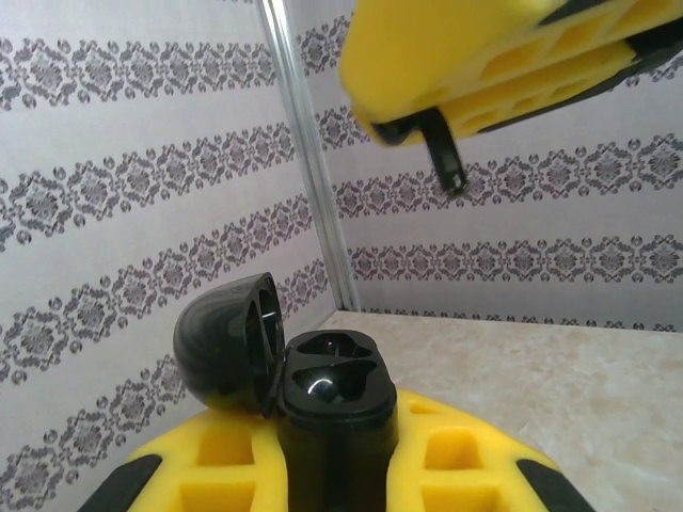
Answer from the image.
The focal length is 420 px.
what depth is the black stemmed earbud located at (x=444, y=156) at
Use centimeters. Return JSON. -> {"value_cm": 8.9}
Give me the direct distance from the black stemmed earbud located at (x=444, y=156) to the open black plastic case located at (x=336, y=416). Use centimeters. Return JSON. -> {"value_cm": 5.7}
Depth to the open black plastic case located at (x=336, y=416), please. Use centimeters. Return JSON. -> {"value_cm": 6.4}
So how far away from us is the spot at (x=680, y=261) in this picture? Use centimeters. Return JSON. -> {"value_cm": 55.1}
